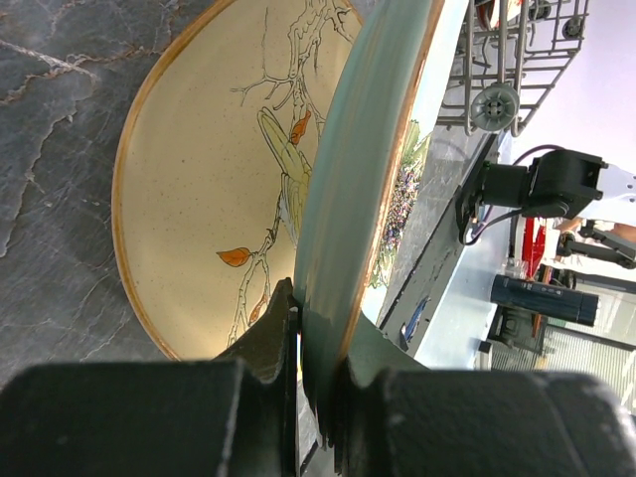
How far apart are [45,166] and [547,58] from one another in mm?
685

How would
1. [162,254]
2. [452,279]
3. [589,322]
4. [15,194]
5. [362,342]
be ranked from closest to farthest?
[362,342]
[15,194]
[162,254]
[452,279]
[589,322]

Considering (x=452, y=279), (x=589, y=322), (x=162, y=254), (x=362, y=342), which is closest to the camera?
(x=362, y=342)

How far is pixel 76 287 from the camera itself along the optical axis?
0.136 meters

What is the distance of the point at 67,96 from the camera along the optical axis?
0.123 meters

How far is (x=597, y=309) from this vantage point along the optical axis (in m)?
0.795

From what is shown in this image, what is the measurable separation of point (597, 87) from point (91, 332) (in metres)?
0.864

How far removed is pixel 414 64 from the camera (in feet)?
0.216

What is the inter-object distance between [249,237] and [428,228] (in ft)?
0.999

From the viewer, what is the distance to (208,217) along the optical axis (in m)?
0.165

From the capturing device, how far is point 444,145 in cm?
44.6

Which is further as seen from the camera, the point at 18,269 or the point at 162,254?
the point at 162,254

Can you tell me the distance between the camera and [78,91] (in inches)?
4.93

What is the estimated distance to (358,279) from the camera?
0.072 m

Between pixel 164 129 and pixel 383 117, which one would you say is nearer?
pixel 383 117

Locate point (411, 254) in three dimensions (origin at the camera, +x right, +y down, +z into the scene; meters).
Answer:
(0.095, 0.016, 0.421)

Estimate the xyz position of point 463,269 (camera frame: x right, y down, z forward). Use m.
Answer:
(0.224, 0.048, 0.622)

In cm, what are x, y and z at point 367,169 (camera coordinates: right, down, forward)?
(0.8, -1.2, 6.8)

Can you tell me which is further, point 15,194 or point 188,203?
point 188,203

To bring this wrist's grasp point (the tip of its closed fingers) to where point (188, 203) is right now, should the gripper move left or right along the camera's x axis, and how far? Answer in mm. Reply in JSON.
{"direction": "left", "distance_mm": 52}

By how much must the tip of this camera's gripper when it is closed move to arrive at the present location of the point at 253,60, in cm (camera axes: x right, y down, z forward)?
(-2.9, -9.6, 1.8)

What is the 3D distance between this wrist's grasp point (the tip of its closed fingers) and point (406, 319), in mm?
314

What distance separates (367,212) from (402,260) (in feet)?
1.118

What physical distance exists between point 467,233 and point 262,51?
471 millimetres

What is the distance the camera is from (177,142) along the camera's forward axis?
141mm

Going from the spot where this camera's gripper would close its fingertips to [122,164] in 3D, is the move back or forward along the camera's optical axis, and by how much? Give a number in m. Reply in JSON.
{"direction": "back", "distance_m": 0.034}

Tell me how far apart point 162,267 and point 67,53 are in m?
0.075
